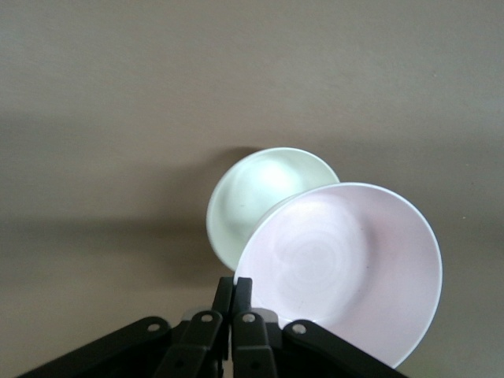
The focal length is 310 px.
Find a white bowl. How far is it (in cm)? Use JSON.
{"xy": [256, 201], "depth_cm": 26.9}
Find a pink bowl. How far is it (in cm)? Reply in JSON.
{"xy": [342, 268], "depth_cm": 19.6}
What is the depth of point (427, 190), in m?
0.324
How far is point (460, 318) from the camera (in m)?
0.383
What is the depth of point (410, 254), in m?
0.177
